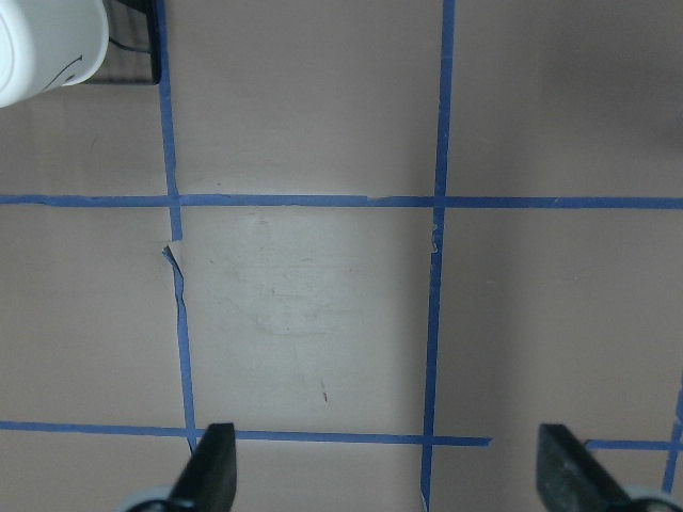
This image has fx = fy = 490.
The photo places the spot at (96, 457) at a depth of 52.2cm.
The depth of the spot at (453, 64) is 41.4cm.
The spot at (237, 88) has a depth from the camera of 42.8cm.
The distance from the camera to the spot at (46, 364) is 49.9cm.
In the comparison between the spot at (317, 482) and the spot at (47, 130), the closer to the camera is the spot at (47, 130).
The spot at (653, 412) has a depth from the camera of 47.7cm.
